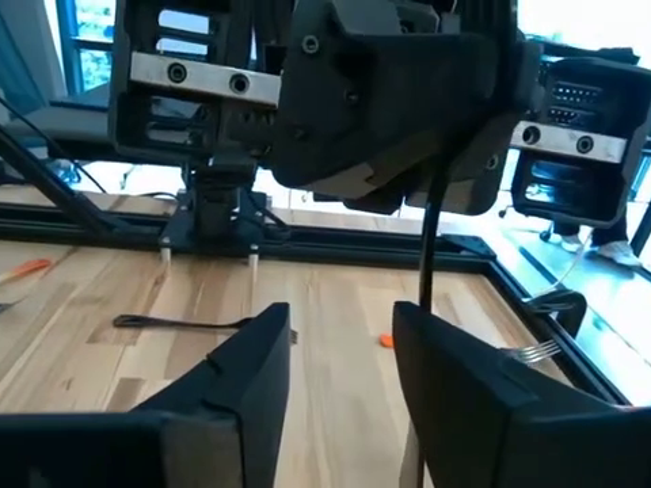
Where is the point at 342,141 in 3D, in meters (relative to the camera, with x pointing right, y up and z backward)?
(0.005, 0.028, -0.121)

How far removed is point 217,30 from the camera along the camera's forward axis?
0.145m

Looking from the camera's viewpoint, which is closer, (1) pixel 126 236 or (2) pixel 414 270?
(1) pixel 126 236

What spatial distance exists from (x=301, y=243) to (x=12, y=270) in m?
0.337

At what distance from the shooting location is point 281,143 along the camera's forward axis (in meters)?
0.131

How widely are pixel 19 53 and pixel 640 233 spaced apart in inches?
166.91

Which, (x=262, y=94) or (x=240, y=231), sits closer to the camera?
(x=262, y=94)

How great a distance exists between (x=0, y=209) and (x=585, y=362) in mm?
700

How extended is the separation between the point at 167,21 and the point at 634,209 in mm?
3578

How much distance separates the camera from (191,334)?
41.7 centimetres

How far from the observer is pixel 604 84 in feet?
0.526

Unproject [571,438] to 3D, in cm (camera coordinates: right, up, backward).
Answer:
(2.7, -2.1, -4.9)

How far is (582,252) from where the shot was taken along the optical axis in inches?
109.79

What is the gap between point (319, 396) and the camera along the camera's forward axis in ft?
1.204

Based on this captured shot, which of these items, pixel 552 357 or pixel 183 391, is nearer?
pixel 183 391

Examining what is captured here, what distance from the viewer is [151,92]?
0.474 ft

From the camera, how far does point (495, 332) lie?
48.5cm

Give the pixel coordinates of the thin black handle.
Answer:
(422, 258)
